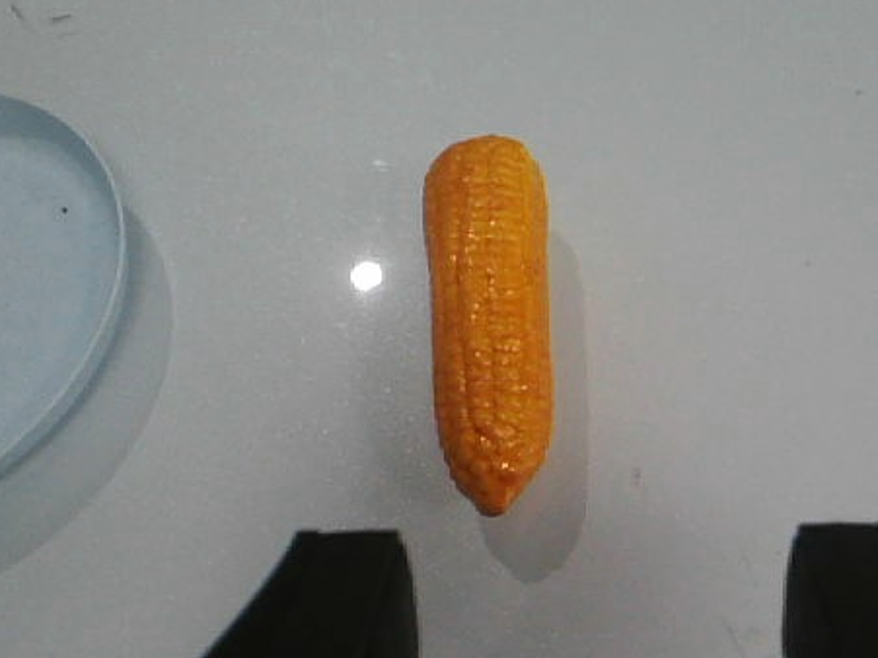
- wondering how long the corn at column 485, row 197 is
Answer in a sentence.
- The length of the corn at column 485, row 197 is about 132 millimeters.
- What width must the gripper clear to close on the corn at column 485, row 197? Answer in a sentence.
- The corn at column 485, row 197 is approximately 37 millimeters in width.
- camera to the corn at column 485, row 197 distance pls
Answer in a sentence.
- The picture puts the corn at column 485, row 197 at a depth of 325 millimeters.
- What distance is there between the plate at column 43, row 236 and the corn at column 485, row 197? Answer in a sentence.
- The Euclidean distance from the plate at column 43, row 236 to the corn at column 485, row 197 measures 185 millimeters.
